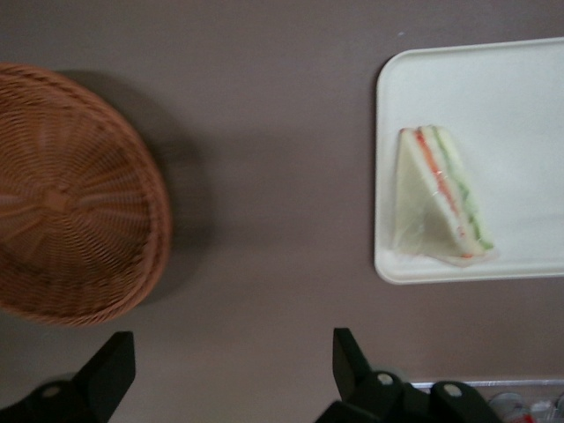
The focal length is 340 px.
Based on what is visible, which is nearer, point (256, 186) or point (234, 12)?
point (234, 12)

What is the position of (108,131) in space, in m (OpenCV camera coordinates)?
(-0.192, -0.092, 0.372)

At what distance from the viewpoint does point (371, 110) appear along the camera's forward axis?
0.371 meters

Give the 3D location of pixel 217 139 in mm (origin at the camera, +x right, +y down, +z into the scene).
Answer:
(-76, -86, 386)

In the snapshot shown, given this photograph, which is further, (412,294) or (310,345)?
(310,345)

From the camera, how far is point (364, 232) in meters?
0.419

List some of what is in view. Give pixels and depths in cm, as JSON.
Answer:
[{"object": "round reddish-brown basket", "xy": [70, 193], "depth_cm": 39.3}, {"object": "tray", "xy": [501, 88], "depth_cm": 35.7}, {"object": "sandwich", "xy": [438, 197], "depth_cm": 34.0}]

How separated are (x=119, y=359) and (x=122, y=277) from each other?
0.327 meters

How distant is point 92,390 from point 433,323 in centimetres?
44.6

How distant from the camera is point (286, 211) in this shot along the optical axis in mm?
413

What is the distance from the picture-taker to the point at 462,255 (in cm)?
31.6

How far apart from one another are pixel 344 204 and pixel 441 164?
11.4cm

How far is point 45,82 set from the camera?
0.317 metres

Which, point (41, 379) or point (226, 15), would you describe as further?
point (41, 379)

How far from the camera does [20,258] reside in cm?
43.0

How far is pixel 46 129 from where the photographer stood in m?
0.372

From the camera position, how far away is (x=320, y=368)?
19.31 inches

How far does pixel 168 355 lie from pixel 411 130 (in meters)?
0.442
